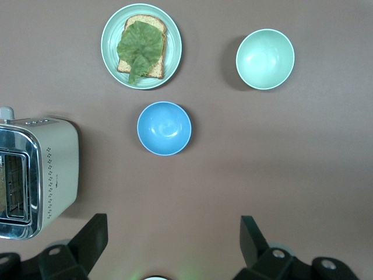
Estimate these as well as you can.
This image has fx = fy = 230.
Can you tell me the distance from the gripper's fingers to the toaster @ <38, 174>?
Around 418 mm to the toaster @ <38, 174>.
